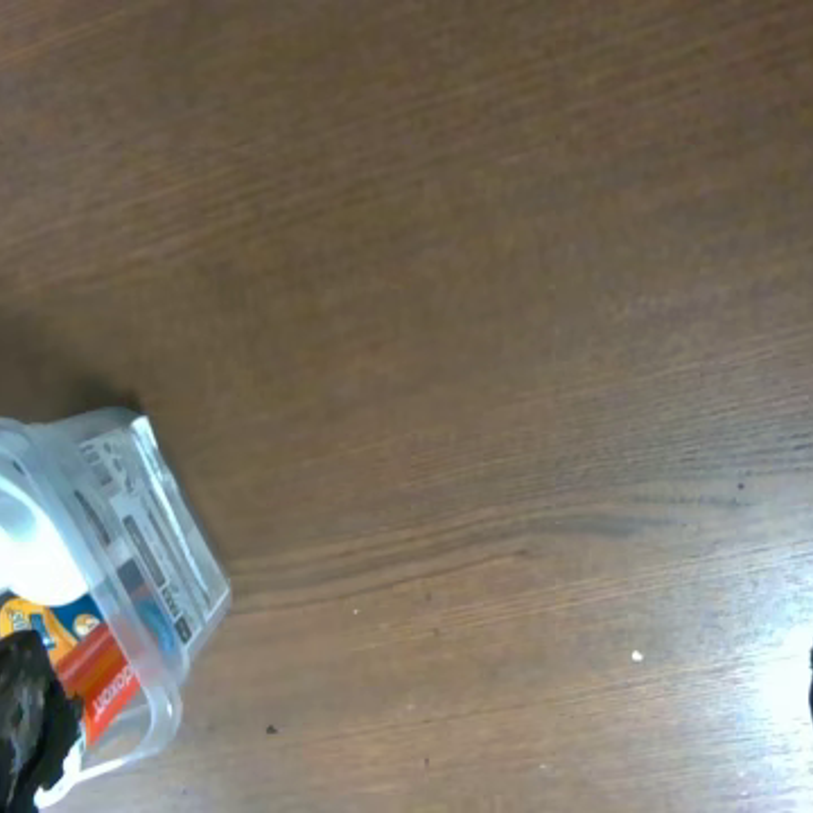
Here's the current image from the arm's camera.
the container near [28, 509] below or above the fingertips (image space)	above
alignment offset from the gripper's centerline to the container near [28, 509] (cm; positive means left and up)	(12.7, -6.3)
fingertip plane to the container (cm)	13.6
